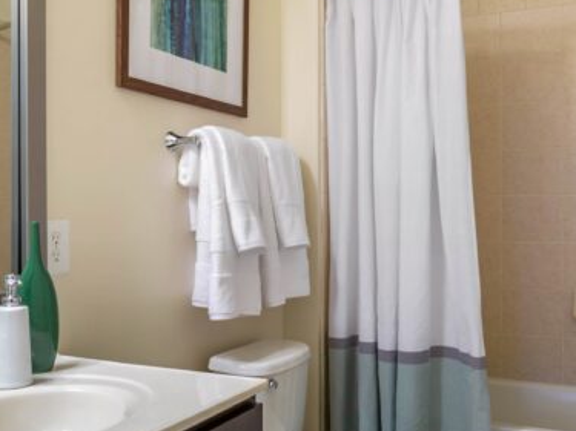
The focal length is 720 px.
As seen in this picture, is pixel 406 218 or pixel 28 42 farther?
pixel 406 218

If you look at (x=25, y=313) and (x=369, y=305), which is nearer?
(x=25, y=313)

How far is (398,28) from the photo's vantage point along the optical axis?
228 cm

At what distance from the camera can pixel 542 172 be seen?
2.82 m

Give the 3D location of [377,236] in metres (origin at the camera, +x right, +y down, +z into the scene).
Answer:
(0.29, 0.07, 2.30)

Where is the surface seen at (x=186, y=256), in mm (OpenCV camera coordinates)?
(-277, 113, 1974)

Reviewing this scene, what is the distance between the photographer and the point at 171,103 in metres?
1.91

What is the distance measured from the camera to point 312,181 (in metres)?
2.43

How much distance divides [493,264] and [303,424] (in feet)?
3.70

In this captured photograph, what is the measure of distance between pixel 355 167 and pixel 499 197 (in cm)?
83

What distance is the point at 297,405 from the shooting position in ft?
6.94

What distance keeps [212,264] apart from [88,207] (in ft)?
1.17

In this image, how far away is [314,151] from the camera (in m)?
2.43

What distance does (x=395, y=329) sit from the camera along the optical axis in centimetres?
228

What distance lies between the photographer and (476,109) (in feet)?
9.60

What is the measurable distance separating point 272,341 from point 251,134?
0.65m

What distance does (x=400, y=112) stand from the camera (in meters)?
2.27

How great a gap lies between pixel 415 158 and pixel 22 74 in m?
1.21

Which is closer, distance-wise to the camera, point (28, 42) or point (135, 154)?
point (28, 42)

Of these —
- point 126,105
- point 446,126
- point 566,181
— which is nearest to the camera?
point 126,105

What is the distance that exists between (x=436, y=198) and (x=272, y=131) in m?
0.59

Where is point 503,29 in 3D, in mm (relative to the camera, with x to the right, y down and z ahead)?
(874, -755, 2889)

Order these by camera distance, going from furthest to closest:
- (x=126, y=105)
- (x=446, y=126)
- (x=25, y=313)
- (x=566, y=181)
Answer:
(x=566, y=181) → (x=446, y=126) → (x=126, y=105) → (x=25, y=313)
